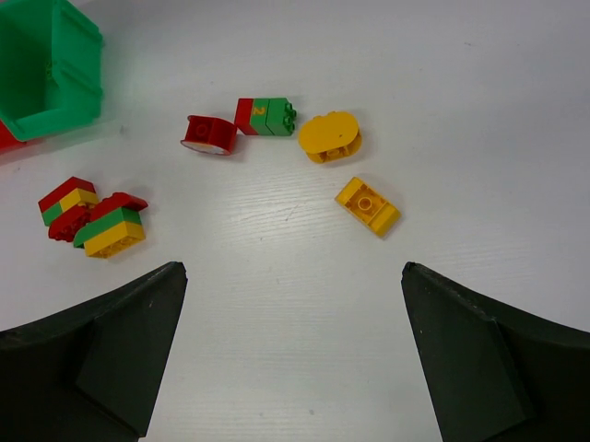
If I exchange the positions of the yellow brick located at (78, 197) and the yellow oval lego located at (330, 137), which way does the yellow brick located at (78, 197) travel in this photo, left or right?
=> right
Suppose the image is rotated so its right edge becomes the top edge. Would the yellow oval lego located at (330, 137) be below or above the yellow brick located at (78, 197)?
=> above
